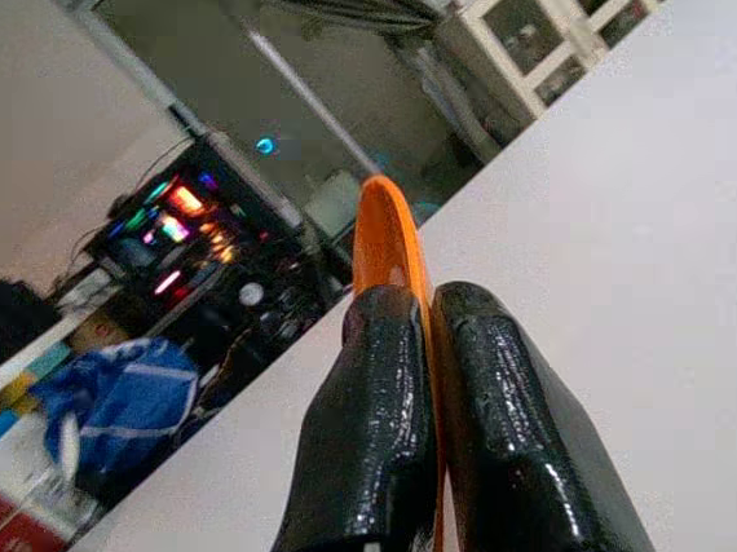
Q1. Estimate how far from the lens the surface at column 67, row 409 is. Answer in centimeters. Roughly is fine. Just the number.
A1. 100

Q2. How far would I have to move to get from the surface at column 49, row 498 to the surface at column 269, row 299 in a straight line in centimeters? Roughly is fine. Just the number.
A2. 53

Q3. Depth to the surface at column 269, row 299, please. Answer in centimeters. Roughly is fine. Just the number.
A3. 118

Q4. How far into the scene is the surface at column 49, row 498, counting from the camera in centimeters? Roughly is fine. Just the number.
A4. 96

Q5. Please report the distance between the lens and the surface at column 508, row 398. Answer in centimeters. Roughly is fine. Just the number.
A5. 6

Q6. The surface at column 477, row 303 is how far from the camera in centimeters? Roughly is fine. Just the number.
A6. 8

